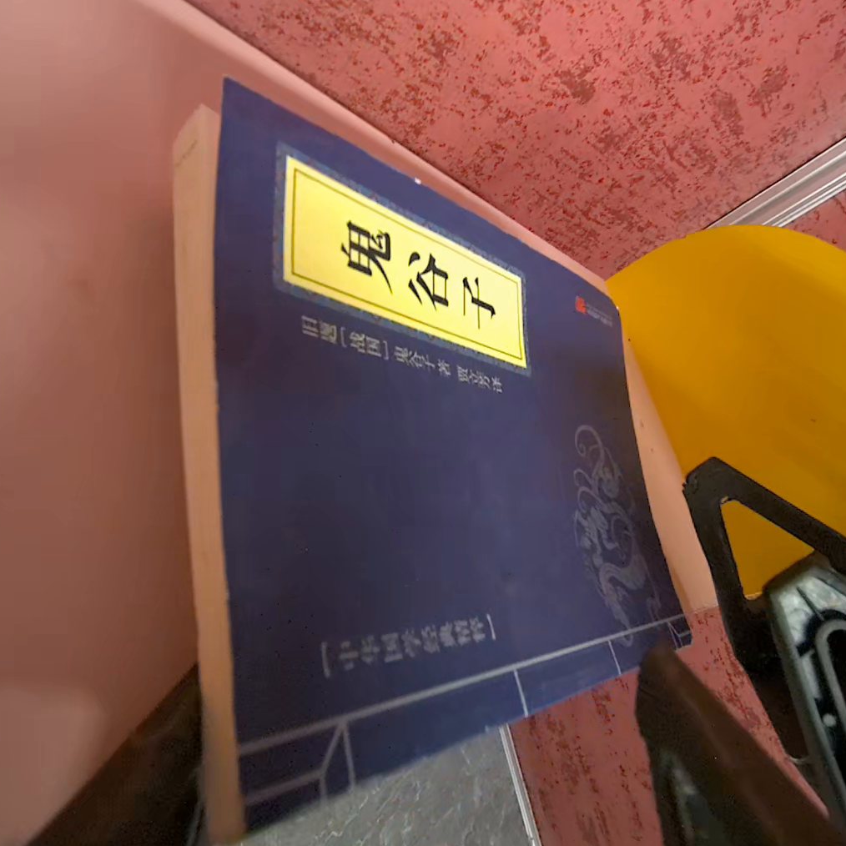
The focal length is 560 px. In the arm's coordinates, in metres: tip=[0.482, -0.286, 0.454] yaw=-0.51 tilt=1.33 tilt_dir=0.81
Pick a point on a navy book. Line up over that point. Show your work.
Navy book: pixel (450, 574)
Spot straight below the gripper: (380, 693)
Offset right in the image ≈ 0.018 m
Offset up in the image ≈ 0.026 m
Image right, in the arm's axes = (cos(yaw), sin(yaw)) = (cos(-0.51), sin(-0.51)) = (0.873, -0.488)
Image up, in the arm's axes = (-sin(yaw), cos(yaw)) = (0.488, 0.873)
Move = offset right × image right + offset up × image up = 0.018 × (0.873, -0.488) + 0.026 × (0.488, 0.873) = (0.028, 0.014) m
Target = tip + move = (0.482, -0.286) + (0.028, 0.014) = (0.510, -0.272) m
Distance to move = √(0.028² + 0.014²) = 0.031 m
Lined up before moving (within 0.02 m)? 0.031 ≥ 0.02, so no
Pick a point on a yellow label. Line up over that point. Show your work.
Yellow label: pixel (366, 258)
Spot straight below the gripper: (380, 693)
Offset right in the image ≈ -0.025 m
Offset up in the image ≈ 0.085 m
Image right, in the arm's axes = (cos(yaw), sin(yaw)) = (cos(-0.51), sin(-0.51)) = (0.873, -0.488)
Image up, in the arm's axes = (-sin(yaw), cos(yaw)) = (0.488, 0.873)
Move = offset right × image right + offset up × image up = -0.025 × (0.873, -0.488) + 0.085 × (0.488, 0.873) = (0.020, 0.086) m
Target = tip + move = (0.482, -0.286) + (0.020, 0.086) = (0.502, -0.200) m
Distance to move = √(0.020² + 0.086²) = 0.088 m
Lined up before moving (within 0.02 m)? 0.088 ≥ 0.02, so no
